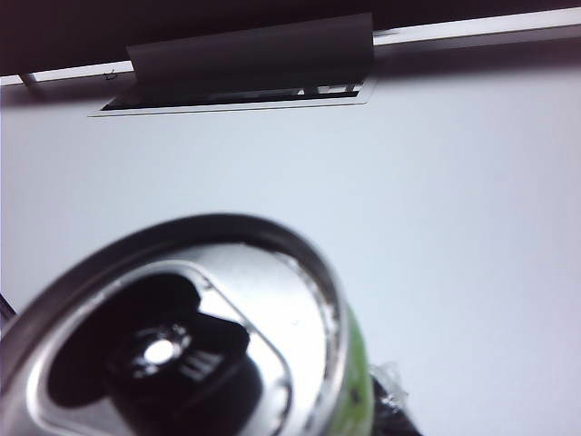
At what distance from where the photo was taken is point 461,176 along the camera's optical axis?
296 millimetres

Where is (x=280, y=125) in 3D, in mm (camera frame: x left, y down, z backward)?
(16, -93, -423)

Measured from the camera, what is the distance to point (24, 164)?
1.630ft

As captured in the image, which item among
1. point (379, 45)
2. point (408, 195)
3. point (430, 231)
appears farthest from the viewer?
point (379, 45)

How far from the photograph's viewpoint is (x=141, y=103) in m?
0.567

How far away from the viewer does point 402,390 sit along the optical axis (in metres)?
0.188

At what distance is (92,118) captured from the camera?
567 millimetres

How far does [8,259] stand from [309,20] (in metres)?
0.406

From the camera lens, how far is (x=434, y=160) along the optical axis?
1.042ft

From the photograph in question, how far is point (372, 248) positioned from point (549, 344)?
10.5cm

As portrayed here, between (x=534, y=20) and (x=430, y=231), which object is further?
(x=534, y=20)

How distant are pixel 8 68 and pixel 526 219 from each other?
0.891m

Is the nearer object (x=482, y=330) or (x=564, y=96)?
(x=482, y=330)

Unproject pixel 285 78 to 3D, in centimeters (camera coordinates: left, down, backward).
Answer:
(1.3, -17.2, -51.4)

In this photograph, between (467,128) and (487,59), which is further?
(487,59)

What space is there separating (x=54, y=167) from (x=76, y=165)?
0.030 m

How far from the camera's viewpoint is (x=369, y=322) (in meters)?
0.220

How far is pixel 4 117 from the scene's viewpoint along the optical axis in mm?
673

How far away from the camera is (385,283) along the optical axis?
0.237 meters

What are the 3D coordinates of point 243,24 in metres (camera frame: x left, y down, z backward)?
(0.068, -0.252, -0.542)

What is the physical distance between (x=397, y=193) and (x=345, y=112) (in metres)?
0.149

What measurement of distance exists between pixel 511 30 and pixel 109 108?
1.709 feet

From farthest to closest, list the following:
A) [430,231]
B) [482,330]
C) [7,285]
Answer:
[7,285], [430,231], [482,330]
